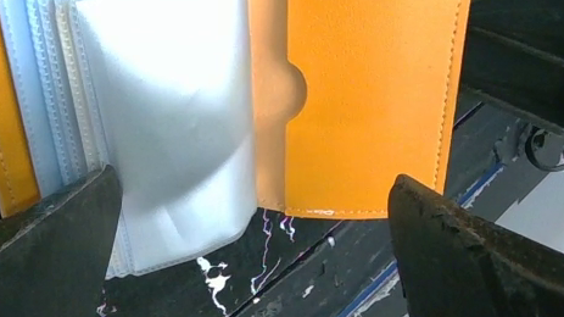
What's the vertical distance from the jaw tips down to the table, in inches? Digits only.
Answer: 1.5
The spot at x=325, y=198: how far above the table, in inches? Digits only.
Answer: 1.1
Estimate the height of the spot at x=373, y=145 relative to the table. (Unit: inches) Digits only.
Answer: 1.5
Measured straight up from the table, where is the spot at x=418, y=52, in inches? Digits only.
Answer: 1.7
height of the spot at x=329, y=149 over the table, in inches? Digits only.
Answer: 1.1
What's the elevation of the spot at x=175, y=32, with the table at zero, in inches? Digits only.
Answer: 0.6
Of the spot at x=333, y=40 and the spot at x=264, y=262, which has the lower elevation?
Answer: spot at x=264, y=262
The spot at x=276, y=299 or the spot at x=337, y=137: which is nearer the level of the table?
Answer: spot at x=276, y=299
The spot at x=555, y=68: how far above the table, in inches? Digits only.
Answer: 2.8
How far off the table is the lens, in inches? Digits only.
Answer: 5.5
